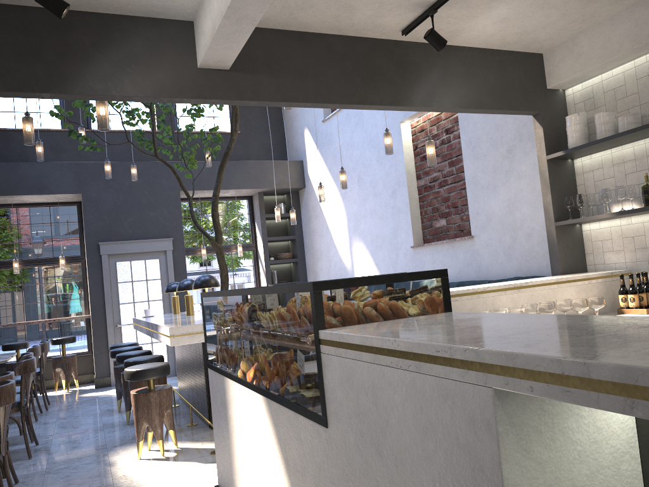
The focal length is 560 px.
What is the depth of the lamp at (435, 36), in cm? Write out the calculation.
Edge pixels: (430, 16), (445, 45)
Actual span ≈ 21.7 cm
Span in the image = √((445 - 430)² + (45 - 16)²) = 33 px
Distance = focal length × actual span / span in the image = 560 × 21.7 / 33 = 368.2 cm
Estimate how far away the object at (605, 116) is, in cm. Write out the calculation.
Edge pixels: (594, 116), (616, 116)
Actual span ≈ 16.6 cm
Span in the image = 616 - 594 = 22 px
Distance = focal length × actual span / span in the image = 560 × 16.6 / 22 = 422.5 cm
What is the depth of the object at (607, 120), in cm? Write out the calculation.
Edge pixels: (594, 120), (616, 118)
Actual span ≈ 16.6 cm
Span in the image = √((616 - 594)² + (120 - 118)²) = 22 px
Distance = focal length × actual span / span in the image = 560 × 16.6 / 22 = 422.5 cm
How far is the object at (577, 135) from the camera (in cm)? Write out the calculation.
Edge pixels: (567, 135), (588, 134)
Actual span ≈ 16.2 cm
Span in the image = √((588 - 567)² + (135 - 134)²) = 21 px
Distance = focal length × actual span / span in the image = 560 × 16.2 / 21 = 432.0 cm
